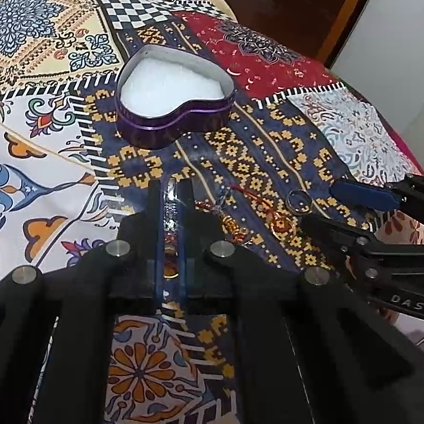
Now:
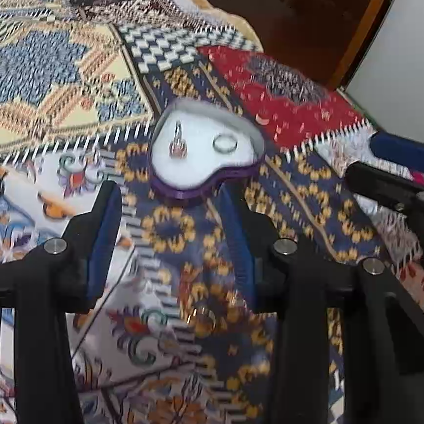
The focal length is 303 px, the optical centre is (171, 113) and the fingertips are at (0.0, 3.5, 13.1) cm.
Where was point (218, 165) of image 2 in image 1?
[186, 100]
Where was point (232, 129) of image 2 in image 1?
[201, 74]
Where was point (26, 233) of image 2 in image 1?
out of view
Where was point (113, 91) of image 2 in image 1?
[86, 44]
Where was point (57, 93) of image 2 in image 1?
[32, 45]
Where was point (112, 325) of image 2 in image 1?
[67, 256]
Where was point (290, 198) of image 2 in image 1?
[262, 141]
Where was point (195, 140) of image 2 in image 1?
[164, 80]
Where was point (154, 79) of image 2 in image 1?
[127, 35]
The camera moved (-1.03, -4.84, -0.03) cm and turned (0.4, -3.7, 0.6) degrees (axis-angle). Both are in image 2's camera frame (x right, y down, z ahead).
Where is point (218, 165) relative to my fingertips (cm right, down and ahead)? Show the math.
In image 1: (186, 100)
Lens distortion: small
Without the rotation = (186, 100) rotated by (-0.4, 3.7, -0.6) degrees = (206, 102)
Shift in y = 102 - 165 = -63 px
Pixels from centre = 102 - 113 = -11 px
Depth = (focal length * move down - pixels from centre * move ahead) / shift = (303 * (-4.84) - (-11) * (-0.03)) / (-63) = (-1466.52 - 0.33) / (-63) = -1466.85 / (-63) = 23.3 cm
Right of the camera = (x - centre x) * depth / focal length = (218 - 171) * 23.3 / 303 = 3.6 cm
Down from the camera = (y - centre y) * depth / focal length = (165 - 113) * 23.3 / 303 = 4.0 cm
Offset = (right, down, depth) - fingertips = (3.6, 4.0, 23.3) - (0.0, 3.5, 13.1) = (3.6, 0.5, 10.2) cm
Between the fingers? no
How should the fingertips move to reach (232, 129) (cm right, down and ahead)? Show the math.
In image 1: (201, 74)
Lens distortion: small
Without the rotation = (201, 74) rotated by (-0.4, 3.7, -0.6) degrees = (220, 75)
Shift in y = 75 - 129 = -54 px
Pixels from centre = 75 - 113 = -38 px
Depth = (focal length * move down - pixels from centre * move ahead) / shift = (303 * (-4.84) - (-38) * (-0.03)) / (-54) = (-1466.52 - 1.14) / (-54) = -1467.66 / (-54) = 27.2 cm
Right of the camera = (x - centre x) * depth / focal length = (232 - 171) * 27.2 / 303 = 5.5 cm
Down from the camera = (y - centre y) * depth / focal length = (129 - 113) * 27.2 / 303 = 1.4 cm
Offset = (right, down, depth) - fingertips = (5.5, 1.4, 27.2) - (0.0, 3.5, 13.1) = (5.5, -2.1, 14.1) cm
Between the fingers? no
